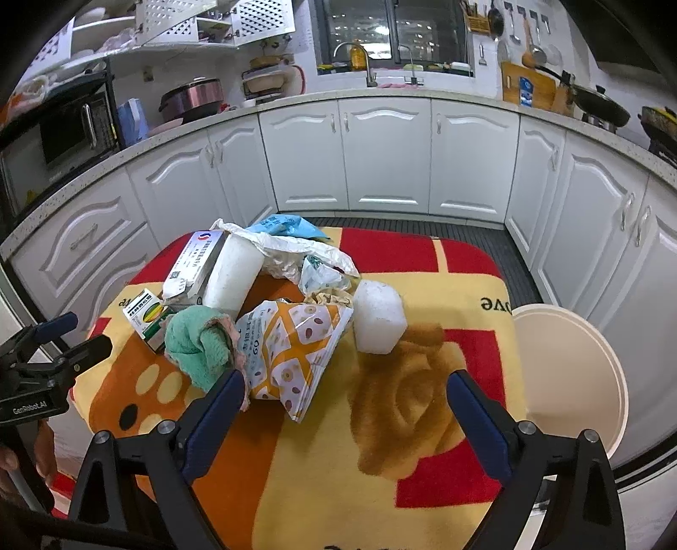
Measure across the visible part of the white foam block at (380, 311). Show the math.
True size ≈ 6.2 cm
Edges: (379, 354), (381, 282)
Size in the image = sqrt((381 - 379)^2 + (354 - 282)^2) = 72 px
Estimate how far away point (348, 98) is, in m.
0.99
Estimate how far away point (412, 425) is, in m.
0.17
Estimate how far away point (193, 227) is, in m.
0.88
